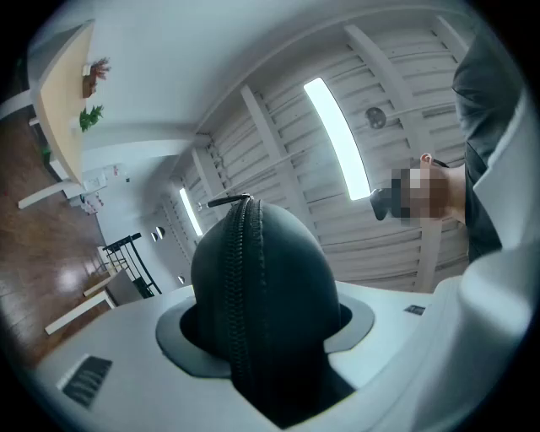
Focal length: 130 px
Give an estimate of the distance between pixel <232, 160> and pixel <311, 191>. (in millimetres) approximately 1600 mm
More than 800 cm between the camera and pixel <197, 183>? no
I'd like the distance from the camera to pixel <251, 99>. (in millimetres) approximately 1409 mm
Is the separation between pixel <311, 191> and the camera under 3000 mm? yes
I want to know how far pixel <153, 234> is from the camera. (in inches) approximately 206.1 in
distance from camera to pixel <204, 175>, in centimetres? approximately 234.1 cm
